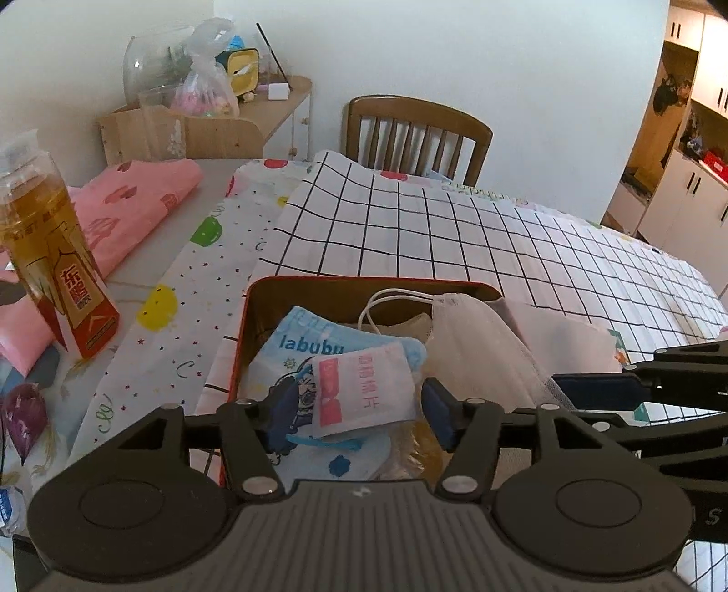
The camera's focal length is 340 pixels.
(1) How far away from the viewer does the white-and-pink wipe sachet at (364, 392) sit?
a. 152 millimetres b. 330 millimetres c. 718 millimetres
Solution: a
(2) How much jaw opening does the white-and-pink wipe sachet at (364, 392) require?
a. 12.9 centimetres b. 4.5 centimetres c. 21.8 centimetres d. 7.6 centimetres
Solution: b
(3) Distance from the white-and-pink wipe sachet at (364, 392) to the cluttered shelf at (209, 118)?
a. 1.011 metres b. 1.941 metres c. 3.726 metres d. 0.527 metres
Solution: d
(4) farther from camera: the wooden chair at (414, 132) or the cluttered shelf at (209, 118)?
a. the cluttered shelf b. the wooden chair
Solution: b
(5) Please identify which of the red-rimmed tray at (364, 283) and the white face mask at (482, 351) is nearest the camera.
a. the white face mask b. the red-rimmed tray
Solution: a
